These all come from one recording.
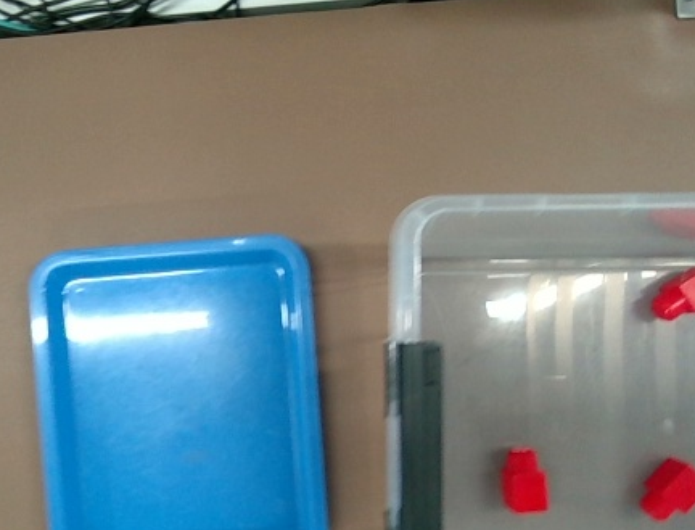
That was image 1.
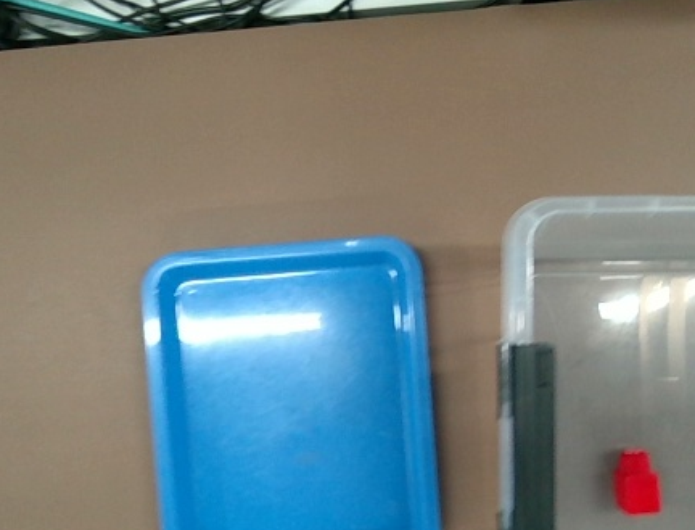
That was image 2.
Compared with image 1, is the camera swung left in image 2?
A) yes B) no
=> A) yes
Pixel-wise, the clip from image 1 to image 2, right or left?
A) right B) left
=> A) right
